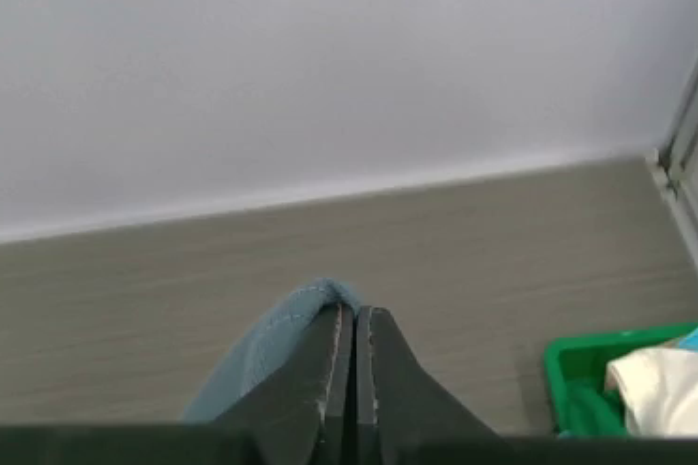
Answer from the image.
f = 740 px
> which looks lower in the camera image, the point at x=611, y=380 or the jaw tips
the point at x=611, y=380
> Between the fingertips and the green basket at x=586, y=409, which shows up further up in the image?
the fingertips
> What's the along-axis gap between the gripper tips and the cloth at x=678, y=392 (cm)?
15.3
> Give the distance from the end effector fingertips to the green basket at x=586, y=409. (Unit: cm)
44.1
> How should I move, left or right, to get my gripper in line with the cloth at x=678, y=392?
right
